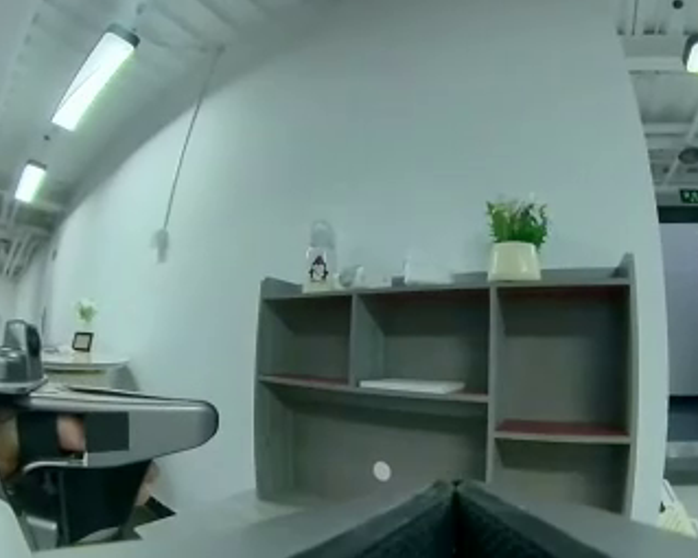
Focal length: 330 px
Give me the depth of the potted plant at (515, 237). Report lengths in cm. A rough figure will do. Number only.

56

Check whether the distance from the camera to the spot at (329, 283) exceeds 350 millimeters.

yes

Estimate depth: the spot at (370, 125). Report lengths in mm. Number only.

998

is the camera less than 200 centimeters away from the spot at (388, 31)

yes

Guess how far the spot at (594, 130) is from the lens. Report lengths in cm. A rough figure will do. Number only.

61

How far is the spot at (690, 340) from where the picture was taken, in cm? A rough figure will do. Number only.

222

